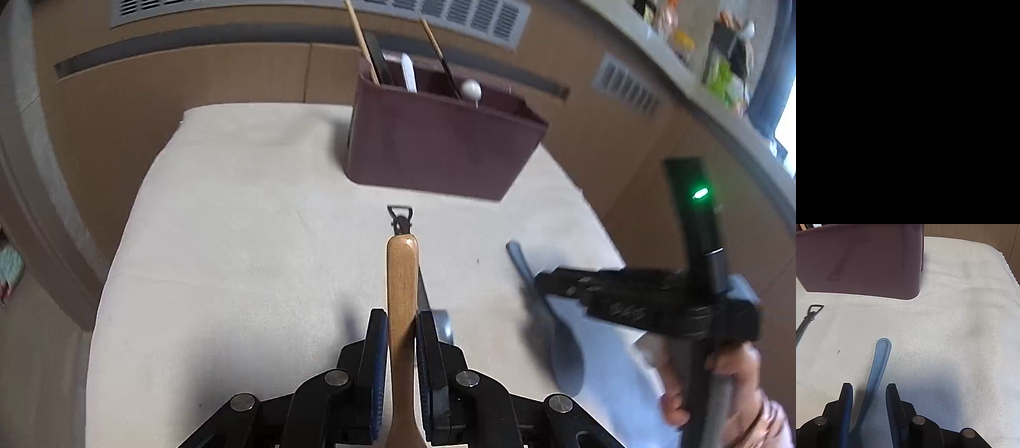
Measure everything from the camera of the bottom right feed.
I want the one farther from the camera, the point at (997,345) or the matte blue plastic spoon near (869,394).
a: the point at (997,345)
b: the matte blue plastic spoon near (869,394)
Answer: a: the point at (997,345)
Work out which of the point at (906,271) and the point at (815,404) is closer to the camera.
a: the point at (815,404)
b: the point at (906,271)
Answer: a: the point at (815,404)
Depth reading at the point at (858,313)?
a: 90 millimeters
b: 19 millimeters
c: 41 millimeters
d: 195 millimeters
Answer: d: 195 millimeters
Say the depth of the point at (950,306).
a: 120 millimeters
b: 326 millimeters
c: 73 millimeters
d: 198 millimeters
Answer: d: 198 millimeters
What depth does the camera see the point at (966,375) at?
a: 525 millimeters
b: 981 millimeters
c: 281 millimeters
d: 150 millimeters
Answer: d: 150 millimeters
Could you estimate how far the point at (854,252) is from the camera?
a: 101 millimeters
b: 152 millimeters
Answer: b: 152 millimeters
